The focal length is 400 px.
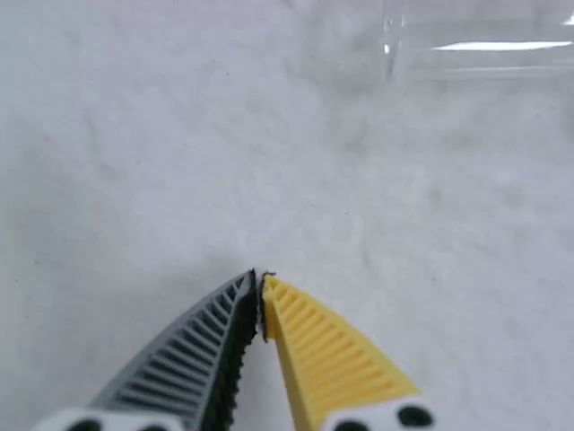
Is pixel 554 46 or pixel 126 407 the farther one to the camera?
pixel 554 46

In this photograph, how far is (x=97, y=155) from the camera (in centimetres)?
16.5

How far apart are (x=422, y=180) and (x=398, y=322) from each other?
5.0cm

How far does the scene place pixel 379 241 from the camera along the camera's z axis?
142 mm

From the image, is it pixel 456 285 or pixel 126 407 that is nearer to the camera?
pixel 126 407

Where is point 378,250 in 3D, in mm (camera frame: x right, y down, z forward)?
(31, 12, 141)

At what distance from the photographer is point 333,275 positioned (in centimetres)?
14.2

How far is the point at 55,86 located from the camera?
0.173 meters

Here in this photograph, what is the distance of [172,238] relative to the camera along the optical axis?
154mm

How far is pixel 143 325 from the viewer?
15.1cm

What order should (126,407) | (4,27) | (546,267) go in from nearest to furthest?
(126,407)
(546,267)
(4,27)

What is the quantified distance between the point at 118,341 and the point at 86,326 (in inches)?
0.58

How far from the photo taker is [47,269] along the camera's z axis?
0.527 ft

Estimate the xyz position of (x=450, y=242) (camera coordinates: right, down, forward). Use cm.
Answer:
(5.5, 0.9, 13.8)

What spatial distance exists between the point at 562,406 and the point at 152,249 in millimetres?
147

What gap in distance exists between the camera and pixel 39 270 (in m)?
0.161
